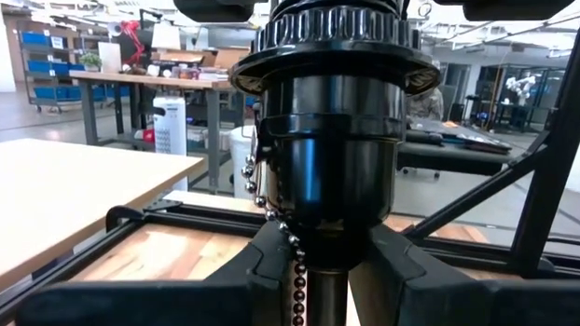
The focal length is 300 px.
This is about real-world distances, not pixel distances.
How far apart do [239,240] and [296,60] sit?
1.799ft

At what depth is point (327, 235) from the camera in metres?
0.077

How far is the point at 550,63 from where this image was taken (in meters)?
4.036

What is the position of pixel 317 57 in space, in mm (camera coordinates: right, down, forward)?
(7, -25, 72)

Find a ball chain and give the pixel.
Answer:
[272,214]

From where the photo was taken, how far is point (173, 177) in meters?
0.897

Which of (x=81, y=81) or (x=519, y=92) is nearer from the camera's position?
(x=81, y=81)

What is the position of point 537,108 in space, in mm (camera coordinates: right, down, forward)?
(3483, -768, 4161)

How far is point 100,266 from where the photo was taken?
0.481m

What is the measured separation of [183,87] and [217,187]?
0.866m

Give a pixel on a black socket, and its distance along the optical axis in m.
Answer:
(332, 135), 0.074 m

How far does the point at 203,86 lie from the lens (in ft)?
7.341

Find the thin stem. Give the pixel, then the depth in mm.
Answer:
(324, 298), 82 mm

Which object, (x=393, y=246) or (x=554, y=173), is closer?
(x=393, y=246)

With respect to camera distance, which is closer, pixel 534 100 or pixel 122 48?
pixel 122 48

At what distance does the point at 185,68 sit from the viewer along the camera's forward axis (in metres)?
2.406

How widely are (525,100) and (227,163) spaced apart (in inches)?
166.75

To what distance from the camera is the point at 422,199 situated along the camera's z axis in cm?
285.7

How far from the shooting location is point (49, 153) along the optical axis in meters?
1.018

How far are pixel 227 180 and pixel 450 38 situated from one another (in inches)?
148.15
